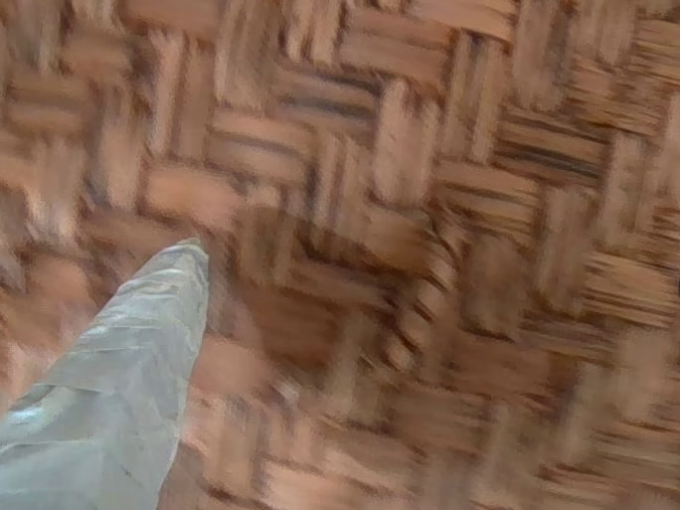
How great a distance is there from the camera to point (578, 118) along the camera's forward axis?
6.17 inches

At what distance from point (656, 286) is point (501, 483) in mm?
66

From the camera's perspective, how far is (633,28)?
0.154 m

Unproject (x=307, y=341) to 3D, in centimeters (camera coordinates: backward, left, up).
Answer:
(-16.7, 0.8, -2.2)

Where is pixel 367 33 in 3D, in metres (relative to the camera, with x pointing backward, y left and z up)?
(-0.159, -0.007, 0.054)

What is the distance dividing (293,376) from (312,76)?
76 millimetres

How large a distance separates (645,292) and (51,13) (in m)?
0.165

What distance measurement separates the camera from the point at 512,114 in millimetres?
158

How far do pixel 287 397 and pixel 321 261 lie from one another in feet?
0.120

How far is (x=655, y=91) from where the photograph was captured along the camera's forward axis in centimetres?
15.5

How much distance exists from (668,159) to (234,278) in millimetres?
114

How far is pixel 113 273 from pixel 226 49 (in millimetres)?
64

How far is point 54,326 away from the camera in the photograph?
6.94 inches

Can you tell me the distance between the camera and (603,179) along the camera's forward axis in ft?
0.516

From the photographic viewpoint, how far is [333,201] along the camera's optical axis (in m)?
0.163

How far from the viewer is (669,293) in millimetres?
158

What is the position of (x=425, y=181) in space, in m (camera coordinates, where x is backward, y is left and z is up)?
(-0.161, -0.022, 0.018)

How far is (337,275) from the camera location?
0.165 metres
